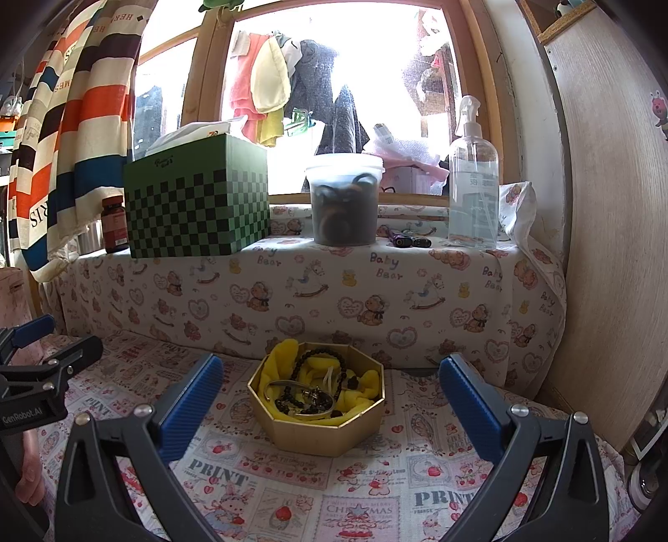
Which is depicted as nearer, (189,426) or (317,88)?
(189,426)

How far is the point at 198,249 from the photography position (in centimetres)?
25.4

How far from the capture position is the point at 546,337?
0.825 feet

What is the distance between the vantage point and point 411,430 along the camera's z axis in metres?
0.19

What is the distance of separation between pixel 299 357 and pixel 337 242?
0.437ft

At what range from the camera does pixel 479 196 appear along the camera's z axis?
10.69 inches

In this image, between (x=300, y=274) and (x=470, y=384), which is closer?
(x=470, y=384)

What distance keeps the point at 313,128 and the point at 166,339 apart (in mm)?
724

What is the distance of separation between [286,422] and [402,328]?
170mm

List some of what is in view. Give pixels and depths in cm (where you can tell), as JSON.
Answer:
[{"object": "gold octagonal box", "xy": [316, 430], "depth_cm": 16.2}, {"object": "clear spray bottle", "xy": [473, 176]}, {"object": "black bead bracelet", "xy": [322, 367]}, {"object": "wooden panel", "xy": [618, 250]}, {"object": "lidded tub", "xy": [344, 198], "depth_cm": 26.5}]

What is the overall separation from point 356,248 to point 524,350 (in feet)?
0.90

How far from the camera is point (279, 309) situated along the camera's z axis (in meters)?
0.29

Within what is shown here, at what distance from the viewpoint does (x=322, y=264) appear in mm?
269

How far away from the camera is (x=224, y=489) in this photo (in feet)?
0.42

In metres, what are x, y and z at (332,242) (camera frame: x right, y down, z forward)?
(0.000, -0.044, 0.284)

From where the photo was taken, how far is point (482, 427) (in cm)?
6.2

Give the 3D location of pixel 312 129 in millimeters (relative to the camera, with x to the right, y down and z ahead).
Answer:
(-63, -488, 714)
